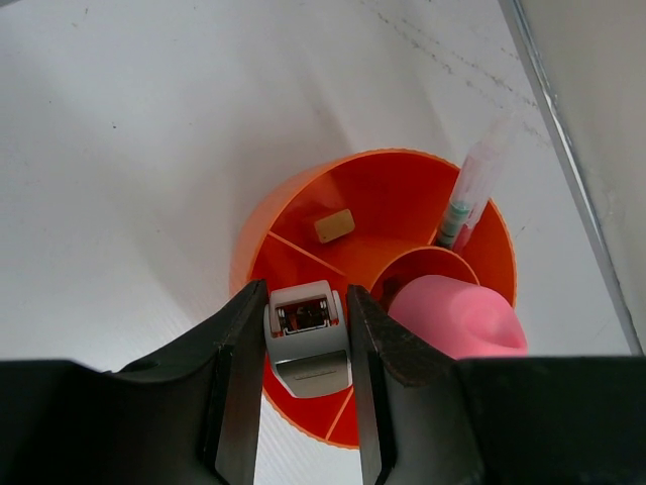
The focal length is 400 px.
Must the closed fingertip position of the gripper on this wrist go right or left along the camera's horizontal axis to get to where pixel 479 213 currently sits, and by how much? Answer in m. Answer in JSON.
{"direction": "right", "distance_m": 0.077}

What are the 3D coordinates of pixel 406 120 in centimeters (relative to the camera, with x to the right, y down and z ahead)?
(5.9, -9.3, 28.8)

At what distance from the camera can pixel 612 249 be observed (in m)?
0.39

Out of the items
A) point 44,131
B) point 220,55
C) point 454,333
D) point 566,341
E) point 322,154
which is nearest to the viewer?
point 454,333

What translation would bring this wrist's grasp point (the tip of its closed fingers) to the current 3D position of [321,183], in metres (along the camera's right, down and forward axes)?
(0.003, -0.054, 0.082)

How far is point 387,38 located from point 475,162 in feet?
0.54

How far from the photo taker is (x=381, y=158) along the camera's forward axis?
0.622 ft

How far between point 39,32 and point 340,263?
0.660ft

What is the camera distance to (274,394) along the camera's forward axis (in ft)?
0.58

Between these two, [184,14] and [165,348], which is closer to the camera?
[165,348]

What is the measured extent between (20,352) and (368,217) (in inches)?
8.38

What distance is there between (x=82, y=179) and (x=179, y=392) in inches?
8.23

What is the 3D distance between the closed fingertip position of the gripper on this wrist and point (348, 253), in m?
0.05

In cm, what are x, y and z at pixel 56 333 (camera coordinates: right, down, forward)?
(-15.5, 4.9, 22.5)

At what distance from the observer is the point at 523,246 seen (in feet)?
1.11

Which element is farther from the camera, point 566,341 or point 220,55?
point 566,341

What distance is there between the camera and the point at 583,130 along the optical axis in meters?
0.35

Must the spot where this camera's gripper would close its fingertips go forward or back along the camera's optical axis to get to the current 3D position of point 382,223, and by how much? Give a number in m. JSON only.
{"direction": "forward", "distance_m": 0.083}

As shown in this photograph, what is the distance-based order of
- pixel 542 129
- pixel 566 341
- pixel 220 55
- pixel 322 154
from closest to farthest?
pixel 220 55 → pixel 322 154 → pixel 542 129 → pixel 566 341

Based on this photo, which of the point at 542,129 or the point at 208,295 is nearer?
the point at 208,295

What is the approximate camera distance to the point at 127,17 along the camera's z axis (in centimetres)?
22.1

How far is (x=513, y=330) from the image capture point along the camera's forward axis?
13.9 cm

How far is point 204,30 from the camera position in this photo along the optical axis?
235mm

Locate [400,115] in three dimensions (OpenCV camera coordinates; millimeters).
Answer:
(54, -96, 286)

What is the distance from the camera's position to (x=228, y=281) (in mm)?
254

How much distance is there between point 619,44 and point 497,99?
3.50 inches

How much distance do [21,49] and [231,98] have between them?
0.11 meters
